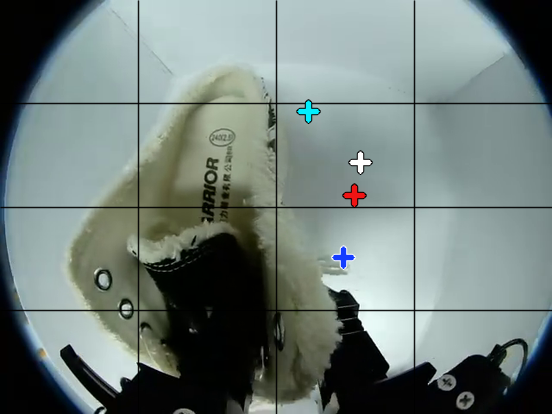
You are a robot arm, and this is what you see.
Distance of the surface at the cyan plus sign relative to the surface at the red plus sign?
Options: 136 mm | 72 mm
72 mm
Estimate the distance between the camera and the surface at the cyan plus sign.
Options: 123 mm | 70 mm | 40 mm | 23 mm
123 mm
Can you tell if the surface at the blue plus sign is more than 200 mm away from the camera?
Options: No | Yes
No
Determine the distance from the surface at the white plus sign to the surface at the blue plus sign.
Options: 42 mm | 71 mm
71 mm
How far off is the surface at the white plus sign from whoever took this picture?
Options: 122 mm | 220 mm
122 mm
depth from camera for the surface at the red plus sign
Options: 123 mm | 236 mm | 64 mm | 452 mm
123 mm
